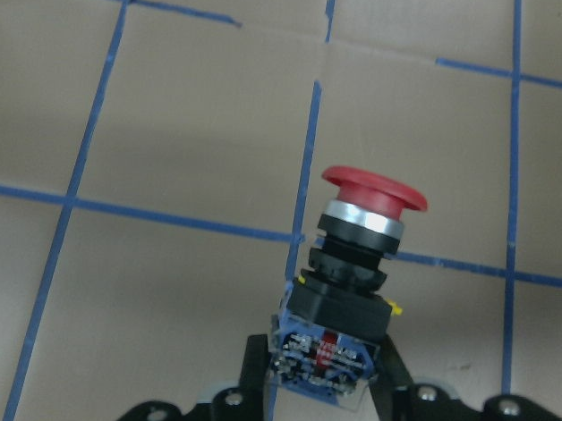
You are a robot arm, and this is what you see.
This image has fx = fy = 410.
quick q: pixel column 130, row 113 under 30 centimetres from the cam? Reply YES or NO.
NO.
quick q: pixel column 299, row 399 under 100 centimetres from the cam? Reply YES or NO.
YES.
quick q: pixel column 510, row 62 under 100 centimetres from the cam? Reply YES or NO.
YES.
quick q: pixel column 31, row 238 under 92 centimetres from the cam? Reply YES or NO.
YES.
quick q: pixel column 72, row 175 under 20 centimetres from the cam? Reply YES or NO.
NO.
quick q: pixel column 495, row 309 under 20 centimetres from the cam? Reply YES or NO.
NO.
Depth reading at pixel column 131, row 158 in cm? Digits only.
45.2
